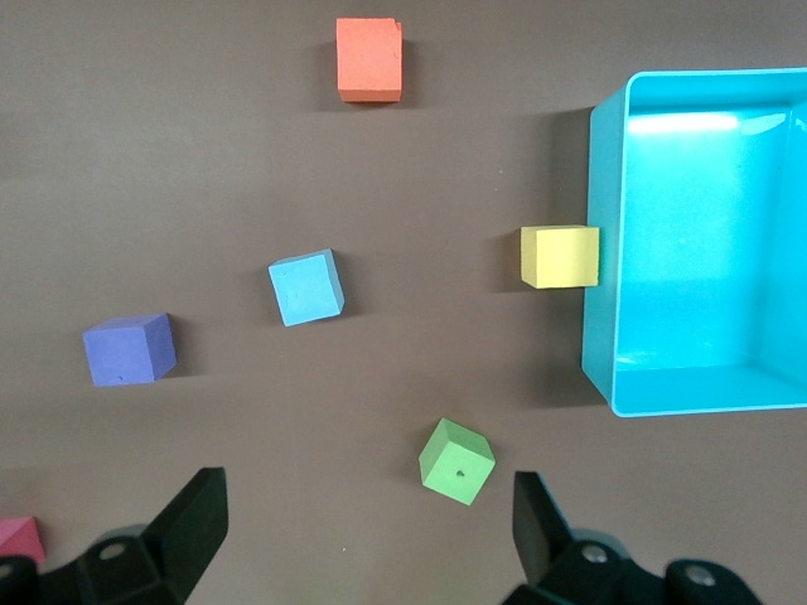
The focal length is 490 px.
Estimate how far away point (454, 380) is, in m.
0.570
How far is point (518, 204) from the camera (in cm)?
53.3
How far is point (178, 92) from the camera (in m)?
0.495
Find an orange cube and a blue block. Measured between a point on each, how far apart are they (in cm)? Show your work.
Orange cube: at (368, 43), depth ≈ 44.0 cm
Blue block: at (307, 284), depth ≈ 48.3 cm
Offset in the image plane ≈ 22.6 cm
Depth offset = 48.3 - 44.0 = 4.3 cm
Total distance = √(offset in the image plane² + depth offset²) = √(22.6² + 4.3²) = 23.0 cm
